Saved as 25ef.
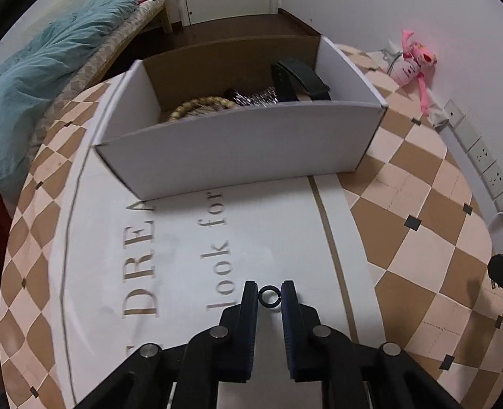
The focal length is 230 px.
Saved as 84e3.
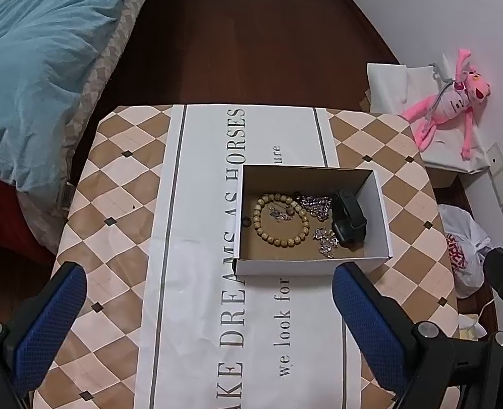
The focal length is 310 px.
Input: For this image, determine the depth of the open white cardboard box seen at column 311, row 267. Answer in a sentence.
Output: That's 13.3 inches.
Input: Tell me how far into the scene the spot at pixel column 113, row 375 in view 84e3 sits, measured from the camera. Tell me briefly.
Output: Somewhere near 11.9 inches.
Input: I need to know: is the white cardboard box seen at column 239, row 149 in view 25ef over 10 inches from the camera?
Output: no
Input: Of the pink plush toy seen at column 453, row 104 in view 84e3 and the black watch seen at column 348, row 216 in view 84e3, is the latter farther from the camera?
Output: no
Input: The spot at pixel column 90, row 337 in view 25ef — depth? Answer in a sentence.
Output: The spot at pixel column 90, row 337 in view 25ef sits about 4.7 inches away.
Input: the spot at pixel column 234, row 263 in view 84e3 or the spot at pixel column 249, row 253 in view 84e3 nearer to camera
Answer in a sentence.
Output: I'd say the spot at pixel column 234, row 263 in view 84e3.
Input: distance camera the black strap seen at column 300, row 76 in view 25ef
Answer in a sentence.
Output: I'd estimate 6.3 inches.
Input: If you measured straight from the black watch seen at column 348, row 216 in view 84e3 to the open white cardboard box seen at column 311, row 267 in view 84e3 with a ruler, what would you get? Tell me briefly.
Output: About 3.3 inches, straight-line.
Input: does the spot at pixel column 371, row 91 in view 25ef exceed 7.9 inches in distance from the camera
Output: no
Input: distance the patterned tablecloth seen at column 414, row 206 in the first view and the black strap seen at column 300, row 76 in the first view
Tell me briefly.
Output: About 5.6 inches apart.
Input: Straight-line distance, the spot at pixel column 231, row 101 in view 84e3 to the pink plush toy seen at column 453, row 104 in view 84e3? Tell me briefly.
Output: Estimated: 31.4 inches.
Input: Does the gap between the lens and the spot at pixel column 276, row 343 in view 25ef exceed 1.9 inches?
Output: yes
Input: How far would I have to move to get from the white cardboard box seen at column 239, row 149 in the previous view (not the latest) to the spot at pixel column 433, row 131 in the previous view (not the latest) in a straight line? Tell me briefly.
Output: ~9.5 inches
